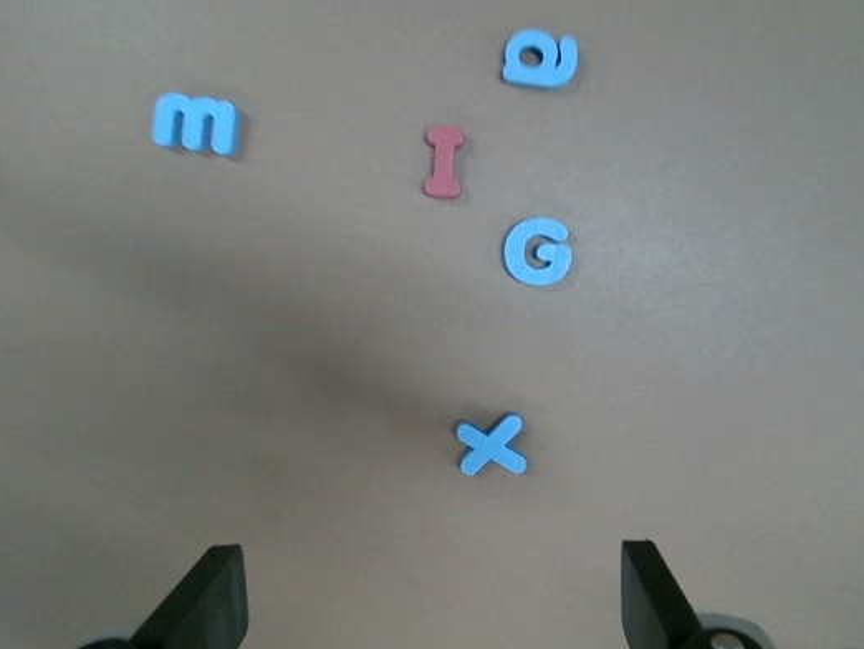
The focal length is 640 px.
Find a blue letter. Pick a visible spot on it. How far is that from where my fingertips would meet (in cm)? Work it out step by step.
Where the fingertips would meet: pixel (434, 554), depth ≈ 16.4 cm
Blue letter: pixel (556, 255), depth ≈ 29.8 cm
Ahead = object depth - fingertip depth = 29.8 - 16.4 = 13.4 cm
Right of the fingertips ≈ 4.8 cm
Down from the fingertips ≈ -9.0 cm
Straight-line distance = sqrt(ahead^2 + right^2 + down^2) = sqrt(13.4^2 + 4.8^2 + (-9.0)^2) = 16.8 cm
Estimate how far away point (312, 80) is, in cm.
29.7
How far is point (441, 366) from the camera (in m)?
0.309
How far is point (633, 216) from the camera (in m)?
0.302
